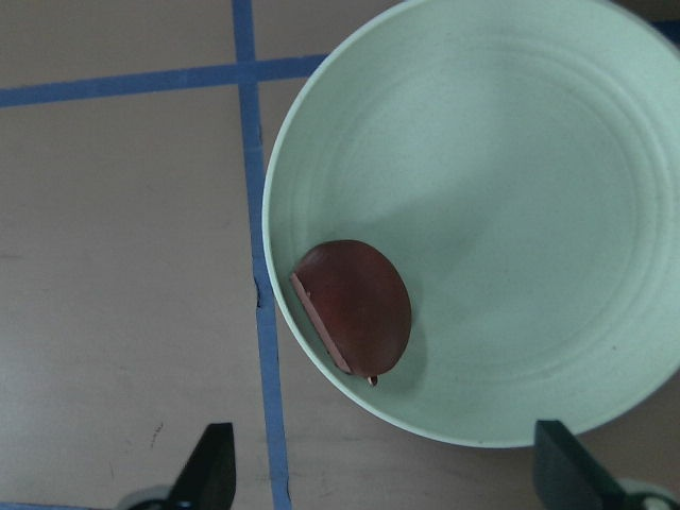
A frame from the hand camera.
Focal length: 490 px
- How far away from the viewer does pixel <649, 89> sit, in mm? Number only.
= 204
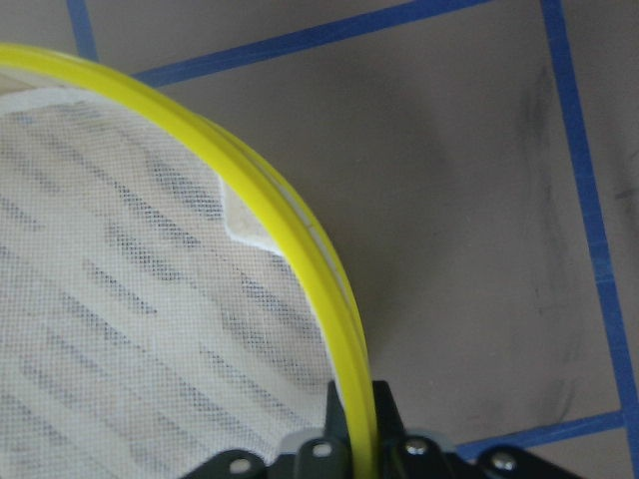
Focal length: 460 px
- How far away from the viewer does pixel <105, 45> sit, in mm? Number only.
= 244
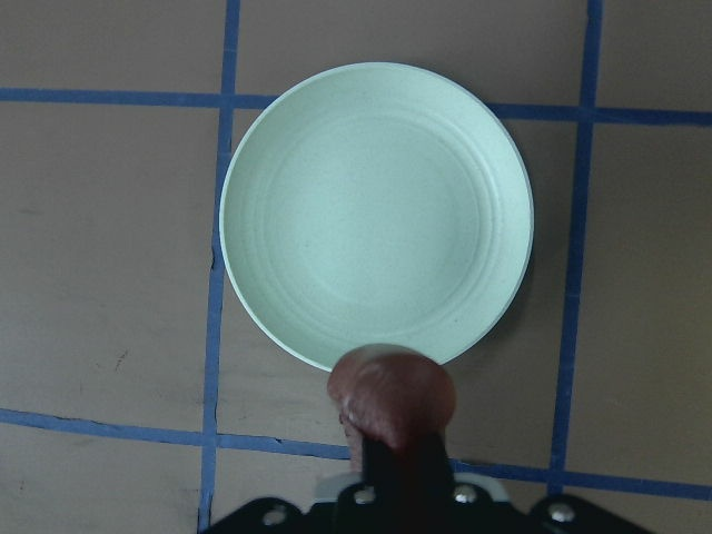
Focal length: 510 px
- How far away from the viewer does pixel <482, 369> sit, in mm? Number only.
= 348
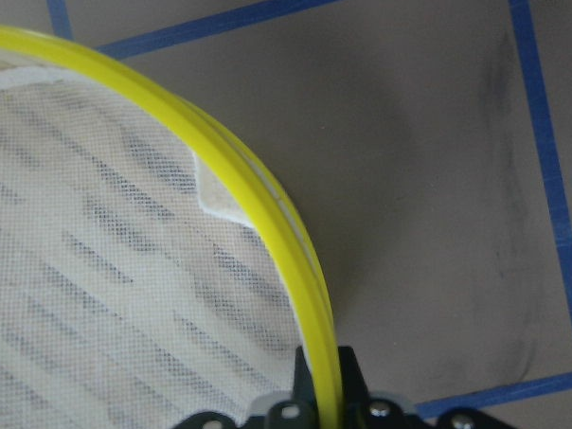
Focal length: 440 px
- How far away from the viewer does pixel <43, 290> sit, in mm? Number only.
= 156
